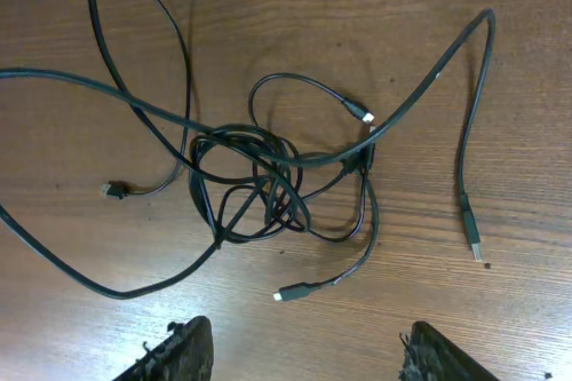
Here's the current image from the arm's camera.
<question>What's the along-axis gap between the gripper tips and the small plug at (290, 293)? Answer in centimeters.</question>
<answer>19.9 cm</answer>
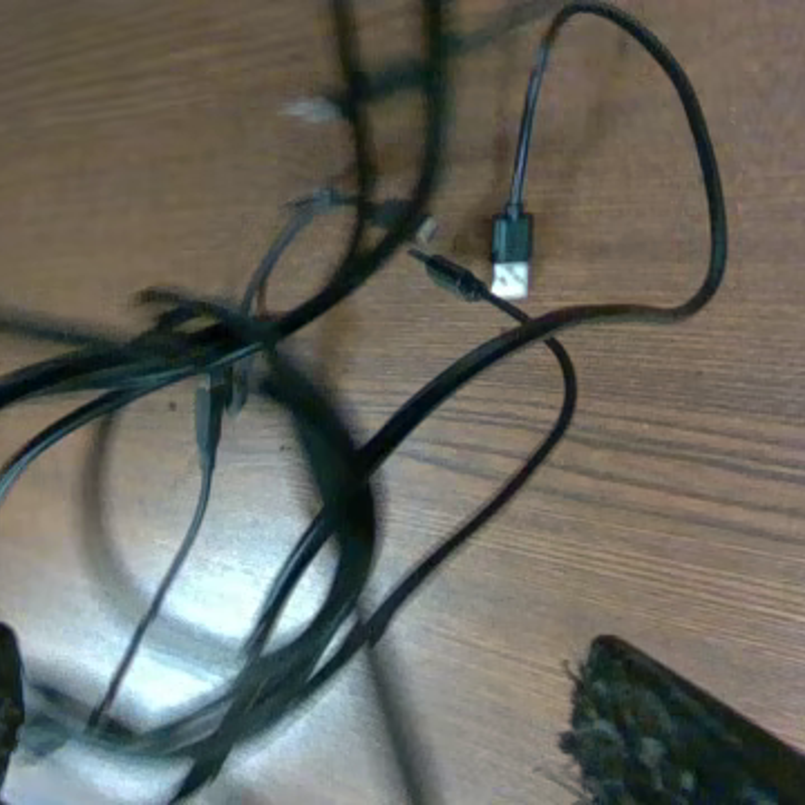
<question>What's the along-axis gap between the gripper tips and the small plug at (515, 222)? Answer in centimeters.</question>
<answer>18.8 cm</answer>
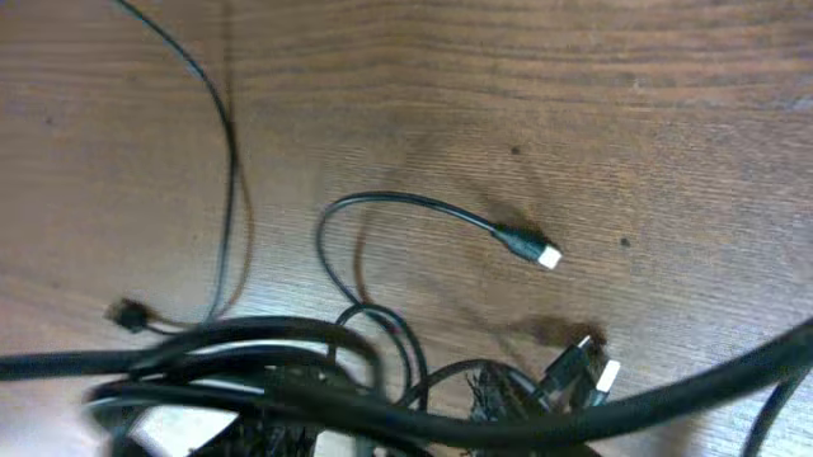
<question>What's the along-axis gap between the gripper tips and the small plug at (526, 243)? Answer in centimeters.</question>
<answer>7.5 cm</answer>
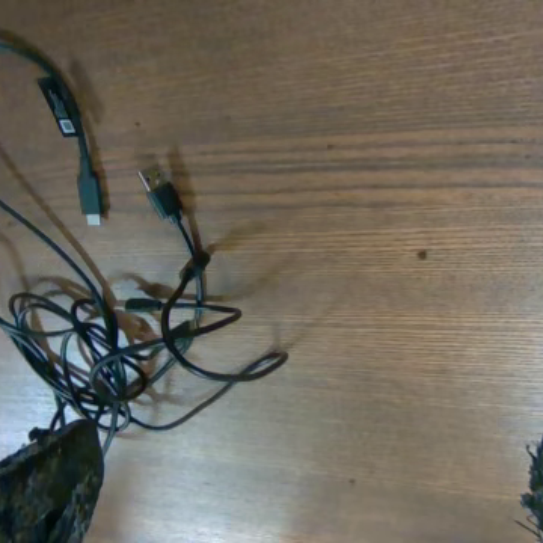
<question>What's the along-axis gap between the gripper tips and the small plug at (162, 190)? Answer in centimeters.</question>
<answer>20.0 cm</answer>
